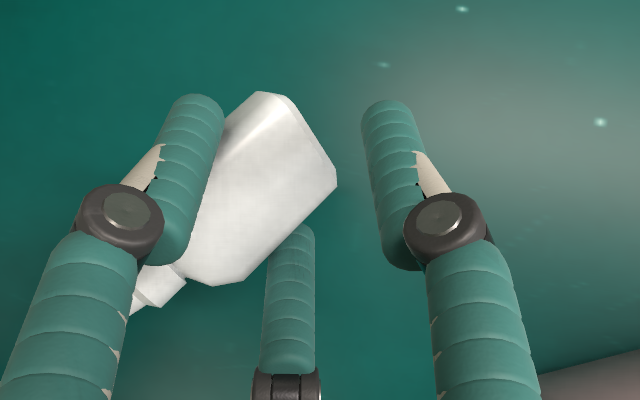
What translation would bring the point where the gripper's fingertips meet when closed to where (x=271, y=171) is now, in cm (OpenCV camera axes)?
(-0.6, -0.5, 0.3)

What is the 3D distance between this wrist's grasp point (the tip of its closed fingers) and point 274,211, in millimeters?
11

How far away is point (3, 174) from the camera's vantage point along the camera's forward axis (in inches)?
8.14

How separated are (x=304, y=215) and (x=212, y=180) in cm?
3.1

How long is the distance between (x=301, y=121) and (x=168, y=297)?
0.192 ft

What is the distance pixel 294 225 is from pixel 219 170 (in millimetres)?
29

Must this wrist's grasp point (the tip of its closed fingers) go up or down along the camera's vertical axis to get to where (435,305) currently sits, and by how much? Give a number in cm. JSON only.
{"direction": "down", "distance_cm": 1.9}

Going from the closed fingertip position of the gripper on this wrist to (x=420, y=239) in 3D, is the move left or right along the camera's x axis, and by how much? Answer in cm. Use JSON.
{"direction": "right", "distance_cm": 2.4}

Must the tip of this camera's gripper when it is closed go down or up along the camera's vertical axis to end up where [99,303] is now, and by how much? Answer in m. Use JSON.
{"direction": "down", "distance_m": 0.018}

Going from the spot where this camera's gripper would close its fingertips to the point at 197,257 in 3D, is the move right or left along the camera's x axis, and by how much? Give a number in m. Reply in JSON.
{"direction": "left", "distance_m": 0.024}

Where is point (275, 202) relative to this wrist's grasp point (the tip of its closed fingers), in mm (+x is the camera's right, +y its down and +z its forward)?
(-5, 4, 7)

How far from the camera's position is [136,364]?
203 millimetres

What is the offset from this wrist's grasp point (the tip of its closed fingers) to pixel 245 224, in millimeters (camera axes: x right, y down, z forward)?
(-13, 9, 3)

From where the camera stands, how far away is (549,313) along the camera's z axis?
0.650ft

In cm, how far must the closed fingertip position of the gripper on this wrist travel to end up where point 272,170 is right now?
0.8

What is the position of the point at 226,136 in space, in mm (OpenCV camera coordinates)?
(-24, -16, 128)

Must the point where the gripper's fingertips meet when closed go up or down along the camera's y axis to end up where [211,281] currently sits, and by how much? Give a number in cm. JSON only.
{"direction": "down", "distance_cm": 2.5}

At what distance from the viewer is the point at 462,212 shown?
0.084m

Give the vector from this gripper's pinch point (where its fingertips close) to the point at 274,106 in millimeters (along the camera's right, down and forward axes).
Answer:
(-5, -21, 0)

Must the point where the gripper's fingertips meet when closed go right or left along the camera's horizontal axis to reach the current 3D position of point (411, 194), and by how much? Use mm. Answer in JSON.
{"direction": "right", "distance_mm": 25}
